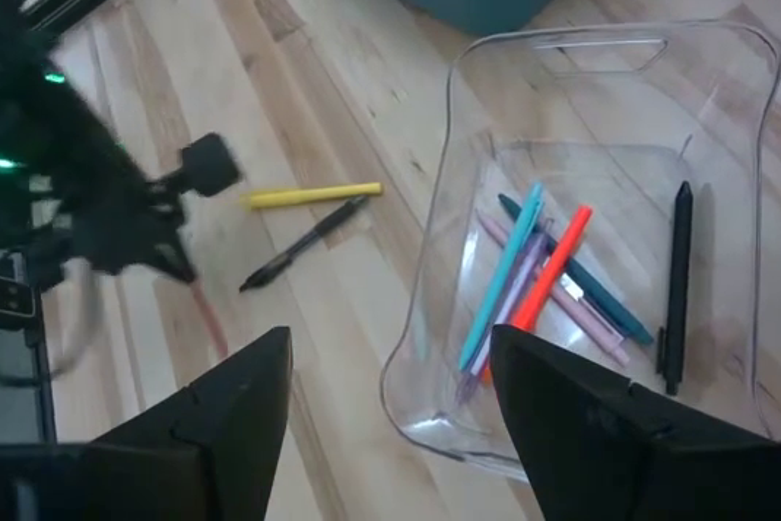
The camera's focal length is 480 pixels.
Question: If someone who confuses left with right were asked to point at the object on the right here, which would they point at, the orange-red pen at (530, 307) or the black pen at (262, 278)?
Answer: the black pen

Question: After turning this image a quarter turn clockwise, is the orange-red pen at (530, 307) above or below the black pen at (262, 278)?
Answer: below

